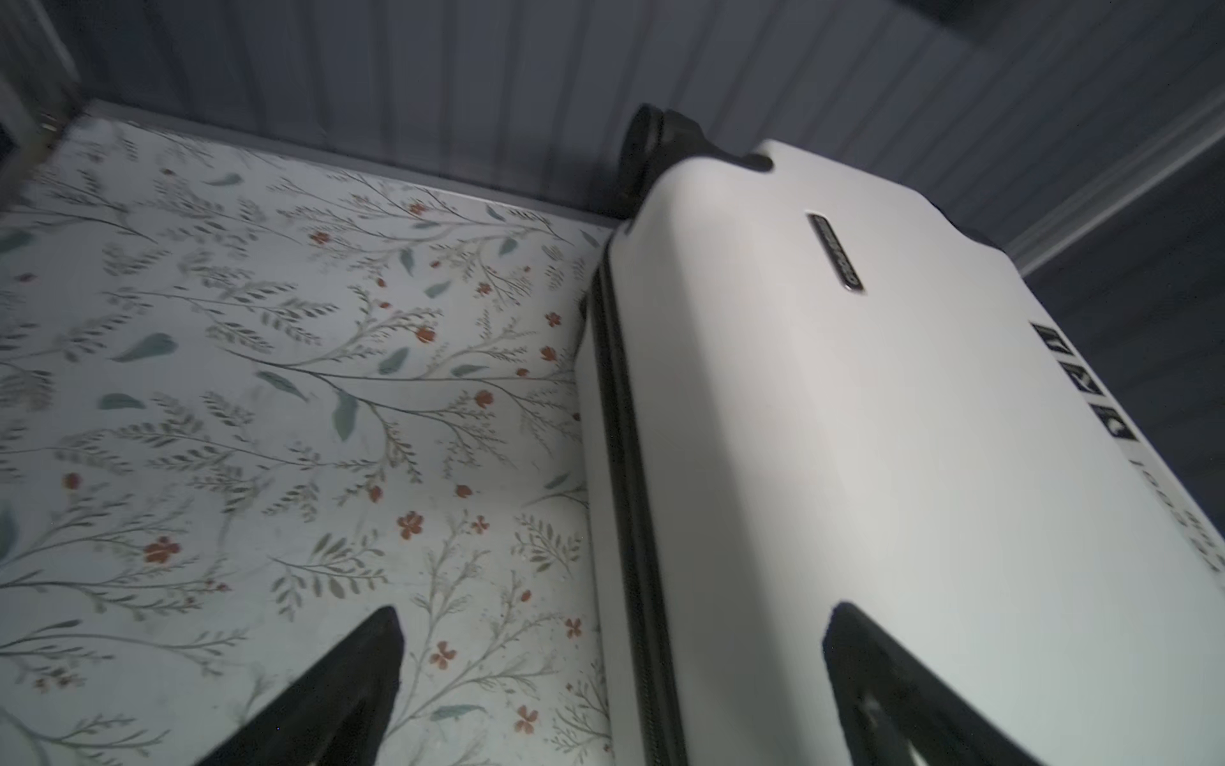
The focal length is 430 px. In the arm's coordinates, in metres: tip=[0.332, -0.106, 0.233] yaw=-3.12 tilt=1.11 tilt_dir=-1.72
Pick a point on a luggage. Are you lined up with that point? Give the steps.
Luggage: pixel (912, 560)
Going straight down, the gripper lands at: (494, 682)
Gap right in the image ≈ 0.115 m
Gap up in the image ≈ 0.026 m
Image right, in the arm's axes = (cos(yaw), sin(yaw)) = (cos(-3.12), sin(-3.12)) = (-1.000, -0.022)
Image up, in the arm's axes = (-sin(yaw), cos(yaw)) = (0.022, -1.000)
Move = gap right × image right + gap up × image up = 0.115 × (-1.000, -0.022) + 0.026 × (0.022, -1.000) = (-0.114, -0.029) m
Target = tip + move = (0.332, -0.106) + (-0.114, -0.029) = (0.218, -0.135) m
Length of the move = √((-0.114)² + (-0.029)²) = 0.118 m
Lined up (within 0.02 m)? 0.118 ≥ 0.02, so no
